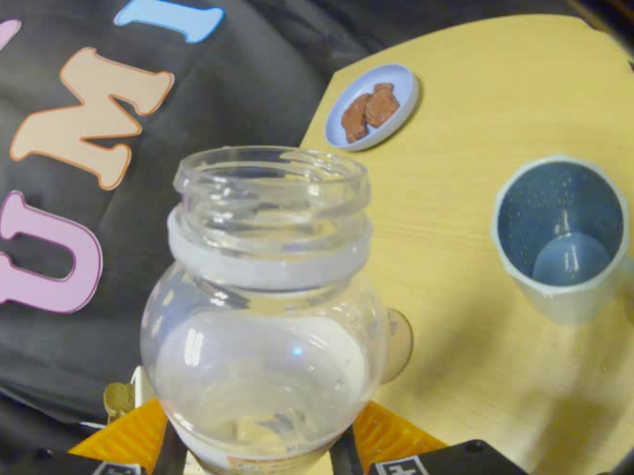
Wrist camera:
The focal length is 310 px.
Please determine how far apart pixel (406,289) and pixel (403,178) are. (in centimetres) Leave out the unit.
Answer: 17.8
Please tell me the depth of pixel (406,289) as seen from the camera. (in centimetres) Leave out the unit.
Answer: 32.3
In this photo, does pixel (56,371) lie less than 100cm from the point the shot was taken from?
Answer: Yes.
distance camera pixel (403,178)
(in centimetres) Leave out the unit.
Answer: 40.8
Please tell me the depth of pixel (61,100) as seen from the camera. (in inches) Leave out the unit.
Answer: 18.7
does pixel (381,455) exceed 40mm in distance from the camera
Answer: Yes.
